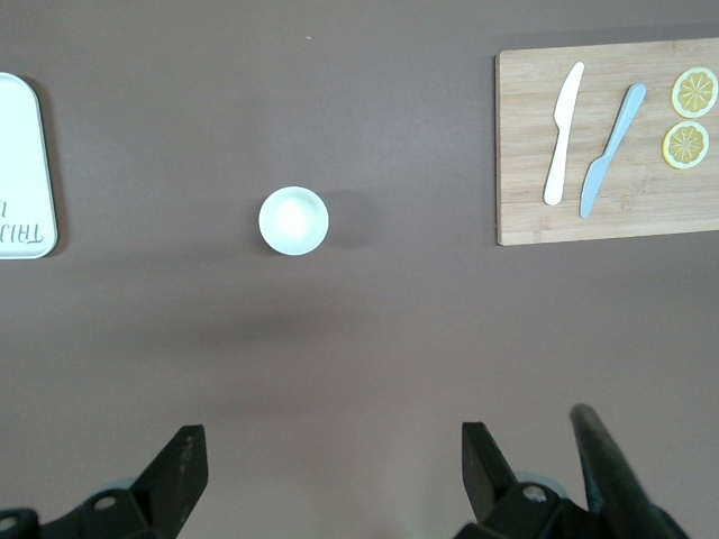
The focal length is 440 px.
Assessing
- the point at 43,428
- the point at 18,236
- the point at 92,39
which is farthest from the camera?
the point at 43,428

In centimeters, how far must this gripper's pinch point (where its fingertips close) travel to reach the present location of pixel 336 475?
52.8

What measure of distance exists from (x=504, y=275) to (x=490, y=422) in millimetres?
218

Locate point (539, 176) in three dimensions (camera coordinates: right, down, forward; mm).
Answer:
(226, -120, 551)

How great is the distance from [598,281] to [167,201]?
0.582m

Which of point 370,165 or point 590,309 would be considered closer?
point 370,165

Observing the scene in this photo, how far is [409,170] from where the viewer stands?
0.556 meters

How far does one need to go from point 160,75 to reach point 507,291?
52.0 cm

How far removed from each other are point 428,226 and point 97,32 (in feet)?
1.519

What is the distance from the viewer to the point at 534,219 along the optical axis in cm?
56.2

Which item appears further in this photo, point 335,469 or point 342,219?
point 335,469

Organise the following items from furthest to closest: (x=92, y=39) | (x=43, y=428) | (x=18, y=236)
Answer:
(x=43, y=428), (x=18, y=236), (x=92, y=39)

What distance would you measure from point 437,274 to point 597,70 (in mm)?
319

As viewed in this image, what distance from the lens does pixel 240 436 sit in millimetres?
615

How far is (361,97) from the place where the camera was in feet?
1.762

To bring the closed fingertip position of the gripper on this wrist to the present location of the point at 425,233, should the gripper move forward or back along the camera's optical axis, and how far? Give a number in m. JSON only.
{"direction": "forward", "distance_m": 0.408}

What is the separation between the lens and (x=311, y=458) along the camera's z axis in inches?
24.67

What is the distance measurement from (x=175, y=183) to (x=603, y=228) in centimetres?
55.7

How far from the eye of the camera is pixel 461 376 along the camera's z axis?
0.612 meters

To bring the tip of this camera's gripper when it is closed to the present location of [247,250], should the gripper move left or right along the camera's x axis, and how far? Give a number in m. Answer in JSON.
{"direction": "left", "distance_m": 0.138}

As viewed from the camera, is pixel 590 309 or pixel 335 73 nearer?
pixel 335 73

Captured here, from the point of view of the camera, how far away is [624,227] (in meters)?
0.572

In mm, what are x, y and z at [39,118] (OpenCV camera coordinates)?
(-389, -185, 519)

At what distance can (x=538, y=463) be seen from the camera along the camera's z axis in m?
0.645

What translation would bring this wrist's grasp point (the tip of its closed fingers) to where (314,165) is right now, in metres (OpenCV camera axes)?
(-0.050, -0.193, 0.386)

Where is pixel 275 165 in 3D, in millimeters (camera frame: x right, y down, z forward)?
(-109, -133, 548)

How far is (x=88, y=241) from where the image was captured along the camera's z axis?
0.555m
